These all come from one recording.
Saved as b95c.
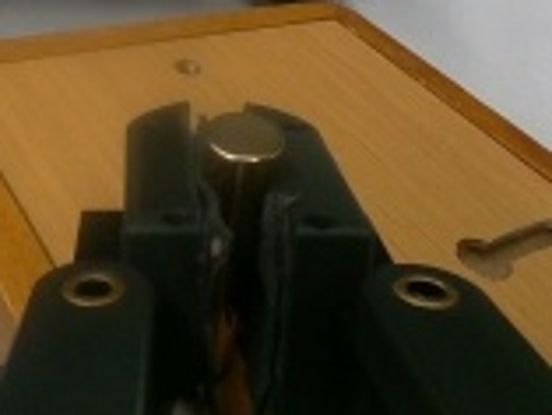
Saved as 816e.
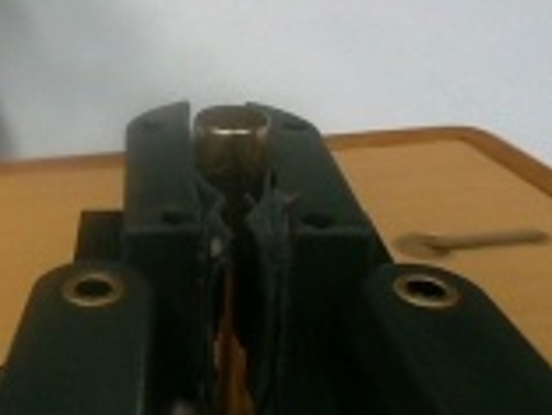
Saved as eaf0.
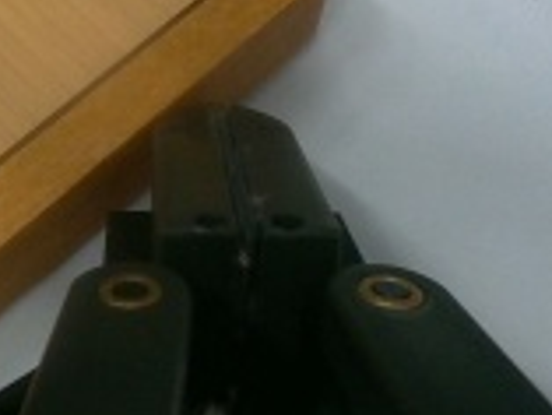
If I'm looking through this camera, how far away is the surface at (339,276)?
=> 3.1 inches
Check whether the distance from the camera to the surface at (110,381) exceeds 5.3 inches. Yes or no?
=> No
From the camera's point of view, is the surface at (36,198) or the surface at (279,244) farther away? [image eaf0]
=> The surface at (36,198)
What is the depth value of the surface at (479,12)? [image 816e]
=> 10.4 inches
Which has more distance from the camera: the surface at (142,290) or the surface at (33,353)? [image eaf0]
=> The surface at (33,353)
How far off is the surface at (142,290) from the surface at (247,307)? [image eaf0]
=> 0.5 inches
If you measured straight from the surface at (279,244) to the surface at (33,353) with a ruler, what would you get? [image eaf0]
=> 1.8 inches
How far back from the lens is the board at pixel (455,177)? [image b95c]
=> 7.1 inches
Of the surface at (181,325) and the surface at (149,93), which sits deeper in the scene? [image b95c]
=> The surface at (149,93)
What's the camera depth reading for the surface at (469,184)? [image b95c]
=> 7.1 inches
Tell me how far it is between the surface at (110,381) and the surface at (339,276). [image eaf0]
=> 1.0 inches
